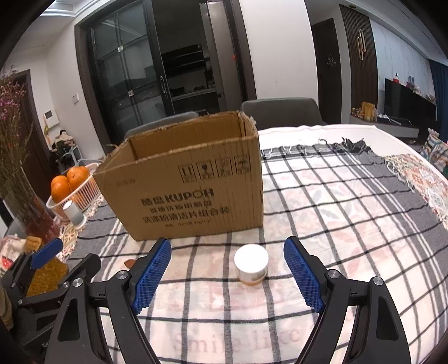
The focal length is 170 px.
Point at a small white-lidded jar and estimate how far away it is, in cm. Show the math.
Position in the image: (251, 263)
Edges: (234, 264), (268, 264)
Apparent span = 268 - 234 = 34 px
Actual span: about 3.7 cm
Distance from the camera = focal length * actual span / apparent span = 170 * 3.7 / 34 = 18.5 cm
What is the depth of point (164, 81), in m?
1.198
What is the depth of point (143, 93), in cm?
125.2
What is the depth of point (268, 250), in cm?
23.2
